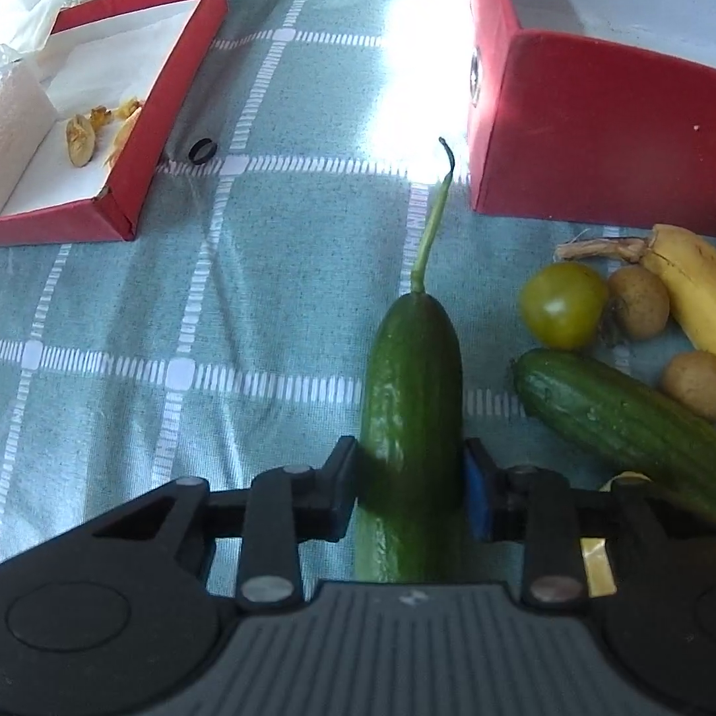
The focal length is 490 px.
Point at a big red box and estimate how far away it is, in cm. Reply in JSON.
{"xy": [692, 127], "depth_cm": 14.4}
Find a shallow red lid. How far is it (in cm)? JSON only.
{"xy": [162, 91], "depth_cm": 20.2}
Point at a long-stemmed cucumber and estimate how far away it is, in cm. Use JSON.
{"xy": [412, 385], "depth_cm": 14.0}
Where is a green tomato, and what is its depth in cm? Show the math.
Location: (563, 305)
Endpoints: (547, 345), (575, 262)
Span in pixels = √((575 - 547)² + (345 - 262)²) = 88 px
True span ≈ 3.2 cm
Depth = focal length × true span / span in pixels = 490 × 3.2 / 88 = 17.8 cm
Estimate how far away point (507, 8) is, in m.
0.130
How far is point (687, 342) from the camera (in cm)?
18.8
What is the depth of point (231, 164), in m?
0.217
